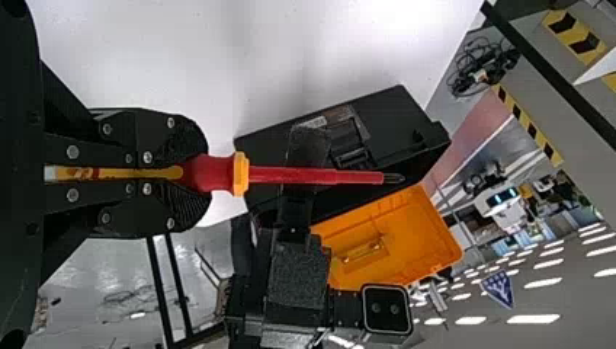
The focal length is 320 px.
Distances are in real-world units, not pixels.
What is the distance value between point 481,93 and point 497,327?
4725 millimetres

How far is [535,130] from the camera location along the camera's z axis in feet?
7.563

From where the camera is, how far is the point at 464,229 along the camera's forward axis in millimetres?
6913

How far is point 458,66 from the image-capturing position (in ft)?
6.843

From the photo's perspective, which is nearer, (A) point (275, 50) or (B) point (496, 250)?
(A) point (275, 50)

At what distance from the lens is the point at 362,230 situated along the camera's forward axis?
0.665m

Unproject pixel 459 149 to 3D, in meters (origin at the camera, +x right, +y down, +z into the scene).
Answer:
(1.809, -0.287, 3.747)

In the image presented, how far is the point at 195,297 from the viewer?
4947 mm

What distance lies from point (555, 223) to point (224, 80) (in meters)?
9.398

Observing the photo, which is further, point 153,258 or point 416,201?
point 153,258

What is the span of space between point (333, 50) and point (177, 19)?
8.26 inches

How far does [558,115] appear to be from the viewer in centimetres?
213.0

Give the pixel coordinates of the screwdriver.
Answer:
[313,175]

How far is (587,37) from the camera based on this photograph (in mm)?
1858

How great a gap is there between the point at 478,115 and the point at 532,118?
80.5 centimetres

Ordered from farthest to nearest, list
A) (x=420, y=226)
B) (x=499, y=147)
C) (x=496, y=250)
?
(x=496, y=250) > (x=499, y=147) > (x=420, y=226)

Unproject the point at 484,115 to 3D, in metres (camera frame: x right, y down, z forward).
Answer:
(1.759, -0.574, 3.126)

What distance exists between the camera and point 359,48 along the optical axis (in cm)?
46.3
